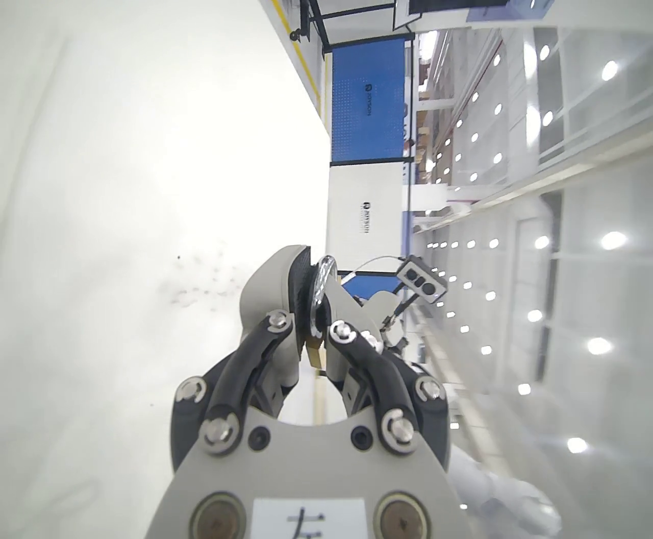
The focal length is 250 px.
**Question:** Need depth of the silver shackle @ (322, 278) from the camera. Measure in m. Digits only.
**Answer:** 0.114

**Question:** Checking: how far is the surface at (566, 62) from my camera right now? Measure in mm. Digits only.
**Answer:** 2919

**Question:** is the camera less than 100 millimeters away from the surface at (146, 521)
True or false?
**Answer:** False

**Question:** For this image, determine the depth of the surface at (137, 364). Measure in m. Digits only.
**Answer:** 0.167

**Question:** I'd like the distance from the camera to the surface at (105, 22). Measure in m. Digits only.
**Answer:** 0.120

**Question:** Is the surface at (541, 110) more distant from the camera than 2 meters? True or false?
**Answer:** True

